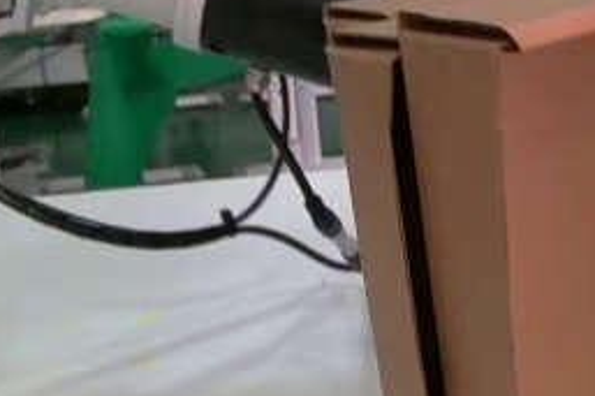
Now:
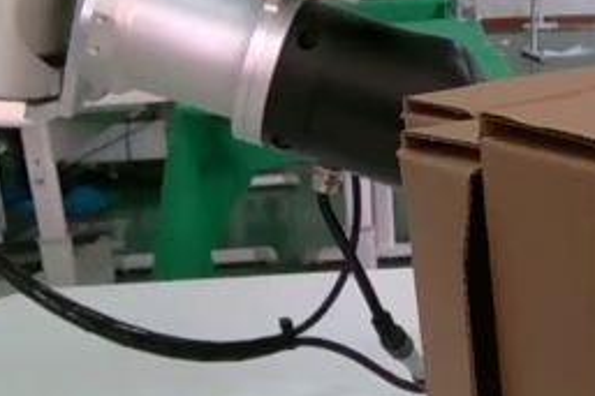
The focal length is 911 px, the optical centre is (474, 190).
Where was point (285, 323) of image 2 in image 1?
[226, 213]
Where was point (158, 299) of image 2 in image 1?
[104, 201]
